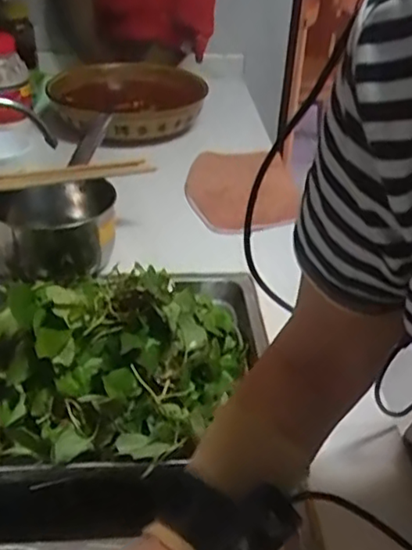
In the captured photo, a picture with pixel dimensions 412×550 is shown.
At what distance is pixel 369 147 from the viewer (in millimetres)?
277

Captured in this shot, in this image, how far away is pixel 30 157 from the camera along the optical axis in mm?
1024

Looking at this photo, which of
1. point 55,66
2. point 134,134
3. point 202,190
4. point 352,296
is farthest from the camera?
point 55,66

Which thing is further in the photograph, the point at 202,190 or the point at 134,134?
the point at 134,134

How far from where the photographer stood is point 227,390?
650mm

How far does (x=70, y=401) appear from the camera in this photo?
597 mm

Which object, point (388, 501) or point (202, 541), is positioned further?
point (388, 501)

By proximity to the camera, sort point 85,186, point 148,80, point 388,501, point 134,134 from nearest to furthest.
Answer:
point 388,501
point 85,186
point 134,134
point 148,80

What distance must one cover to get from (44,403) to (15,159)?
21.85 inches

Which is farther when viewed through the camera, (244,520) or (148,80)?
(148,80)

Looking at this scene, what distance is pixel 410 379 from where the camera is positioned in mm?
612

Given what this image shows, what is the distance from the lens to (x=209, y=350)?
2.128 feet

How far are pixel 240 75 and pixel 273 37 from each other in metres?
0.130

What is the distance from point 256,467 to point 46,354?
0.911ft

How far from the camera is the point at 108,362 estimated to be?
1.989 feet

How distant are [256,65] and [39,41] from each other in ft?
1.679

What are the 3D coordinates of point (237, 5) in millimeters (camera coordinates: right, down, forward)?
(70, -608, 1383)

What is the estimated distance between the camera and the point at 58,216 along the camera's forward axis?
0.868 metres

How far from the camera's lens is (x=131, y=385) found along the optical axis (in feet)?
1.989

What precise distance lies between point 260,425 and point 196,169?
0.711 metres

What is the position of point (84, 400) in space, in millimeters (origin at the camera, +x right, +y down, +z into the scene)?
(-122, 126, 606)

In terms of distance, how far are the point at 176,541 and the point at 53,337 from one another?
0.905 feet

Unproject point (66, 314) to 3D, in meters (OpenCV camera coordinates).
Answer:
(-0.143, 0.040, 0.618)
